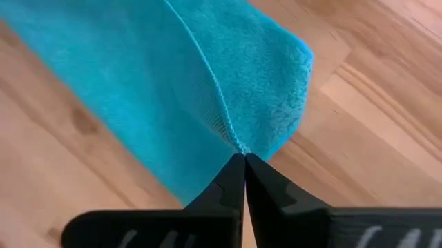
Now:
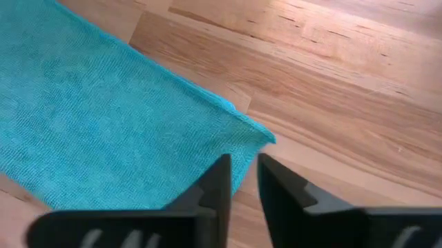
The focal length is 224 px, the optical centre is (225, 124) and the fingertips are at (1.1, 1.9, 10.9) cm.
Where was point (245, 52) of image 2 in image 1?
out of view
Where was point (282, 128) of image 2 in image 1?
[371, 91]
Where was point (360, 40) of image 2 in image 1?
out of view
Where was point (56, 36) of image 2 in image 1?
out of view
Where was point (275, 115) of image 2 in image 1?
[370, 77]
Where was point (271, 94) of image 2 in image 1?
[374, 53]
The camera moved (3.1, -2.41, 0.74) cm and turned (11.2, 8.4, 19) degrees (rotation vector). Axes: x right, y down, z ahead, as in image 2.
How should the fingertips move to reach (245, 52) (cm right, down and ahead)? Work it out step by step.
In image 1: out of view, so can't triangulate
Estimated depth ≈ 19.0 cm
Right of the camera = (x − centre x) × depth / focal length = (245 − 225) × 19.0 / 224 = 1.7 cm
Down from the camera = (y − centre y) × depth / focal length = (52 − 124) × 19.0 / 224 = -6.1 cm
From the fingertips = (right, down, depth) − fingertips = (1.7, -6.1, 19.0) − (1.1, 1.9, 10.9) = (0.6, -8.0, 8.1) cm
Between the fingers? no
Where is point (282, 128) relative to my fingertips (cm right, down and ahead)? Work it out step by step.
In image 1: (371, 91)
Lens distortion: small
Without the rotation = (371, 91) rotated by (-11.2, -8.4, -19) degrees = (316, 99)
Disparity in x = 316 − 282 = 34 px
Pixels from centre = 316 − 225 = 91 px
Depth = (focal length × move right − pixels from centre × move ahead) / disparity = (224 × 3.1 − 91 × 0.74) / 34 = (694.4 − 67.34) / 34 = 627.06 / 34 = 18.4 cm
Right of the camera = (x − centre x) × depth / focal length = (282 − 225) × 18.4 / 224 = 4.7 cm
Down from the camera = (y − centre y) × depth / focal length = (128 − 124) × 18.4 / 224 = 0.3 cm
From the fingertips = (right, down, depth) − fingertips = (4.7, 0.3, 18.4) − (1.1, 1.9, 10.9) = (3.6, -1.6, 7.5) cm
Between the fingers? no
